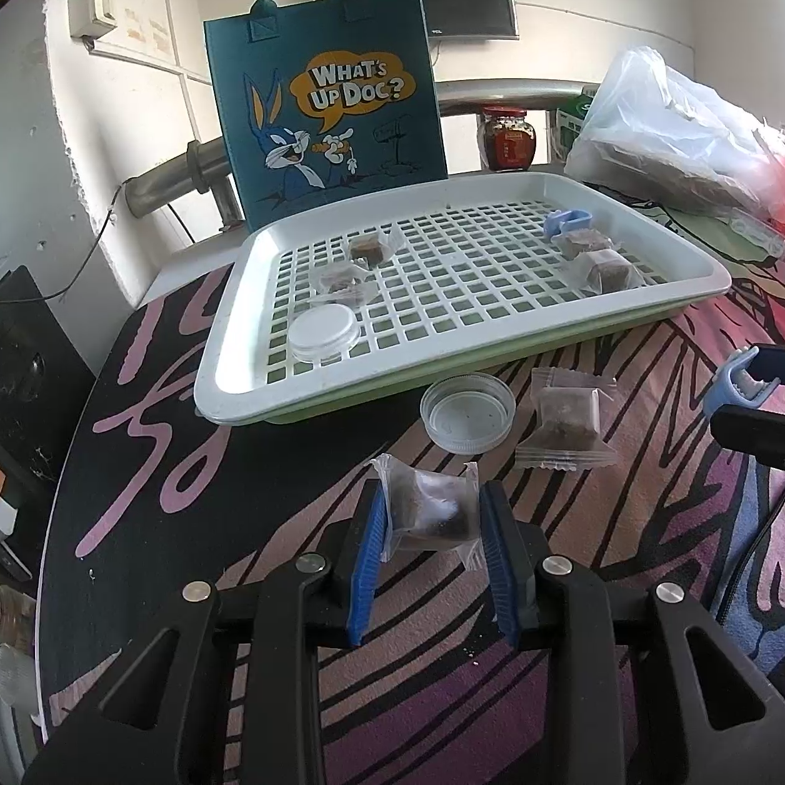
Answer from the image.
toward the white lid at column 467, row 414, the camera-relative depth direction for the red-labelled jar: closer
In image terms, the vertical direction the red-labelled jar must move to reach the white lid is down.
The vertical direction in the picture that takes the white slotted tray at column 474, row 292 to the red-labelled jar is up.
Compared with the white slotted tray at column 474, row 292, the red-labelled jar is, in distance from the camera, farther.
